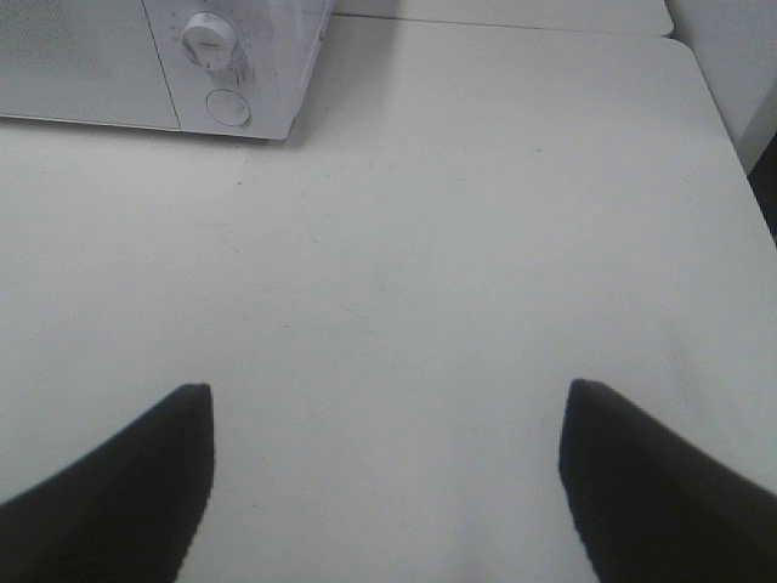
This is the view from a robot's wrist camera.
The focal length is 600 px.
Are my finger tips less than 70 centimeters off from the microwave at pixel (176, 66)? Yes
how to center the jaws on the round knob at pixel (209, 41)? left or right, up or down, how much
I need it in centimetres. 12.1 centimeters left, then 6.7 centimeters up
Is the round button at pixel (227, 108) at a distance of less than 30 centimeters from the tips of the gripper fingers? No
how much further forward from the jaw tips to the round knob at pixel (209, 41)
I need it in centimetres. 36.9 centimeters
